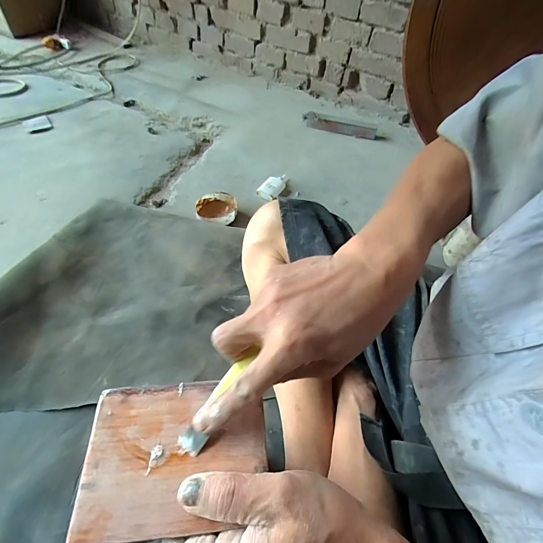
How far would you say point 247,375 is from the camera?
0.204m

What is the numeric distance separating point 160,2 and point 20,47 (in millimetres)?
626

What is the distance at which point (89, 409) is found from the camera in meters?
0.458

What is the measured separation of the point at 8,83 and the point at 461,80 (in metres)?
1.447

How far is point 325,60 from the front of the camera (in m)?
1.059

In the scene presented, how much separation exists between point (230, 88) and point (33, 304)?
3.247 ft

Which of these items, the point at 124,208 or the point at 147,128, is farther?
the point at 147,128

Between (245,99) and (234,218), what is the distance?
2.124 feet

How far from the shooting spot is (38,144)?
891 mm

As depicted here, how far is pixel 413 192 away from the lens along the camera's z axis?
0.896ft

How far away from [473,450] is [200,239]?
0.562 m

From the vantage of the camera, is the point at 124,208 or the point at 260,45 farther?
the point at 260,45

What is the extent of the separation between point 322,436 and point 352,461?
2.04 inches

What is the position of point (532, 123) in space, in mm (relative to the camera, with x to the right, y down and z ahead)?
(199, -113, 238)

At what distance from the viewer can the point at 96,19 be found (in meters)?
1.507

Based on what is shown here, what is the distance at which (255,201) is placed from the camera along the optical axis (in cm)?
80.8

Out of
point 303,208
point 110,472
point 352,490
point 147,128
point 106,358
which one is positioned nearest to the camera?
point 110,472

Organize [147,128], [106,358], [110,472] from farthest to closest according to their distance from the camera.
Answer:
[147,128]
[106,358]
[110,472]

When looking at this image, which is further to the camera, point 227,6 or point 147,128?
point 227,6

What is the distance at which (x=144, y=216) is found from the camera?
2.196ft

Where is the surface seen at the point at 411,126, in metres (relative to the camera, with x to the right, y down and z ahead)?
(0.444, -0.459, 0.989)

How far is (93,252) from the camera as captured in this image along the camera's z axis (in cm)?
61.8

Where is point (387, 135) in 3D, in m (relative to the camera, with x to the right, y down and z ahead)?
(0.372, -0.434, 1.000)
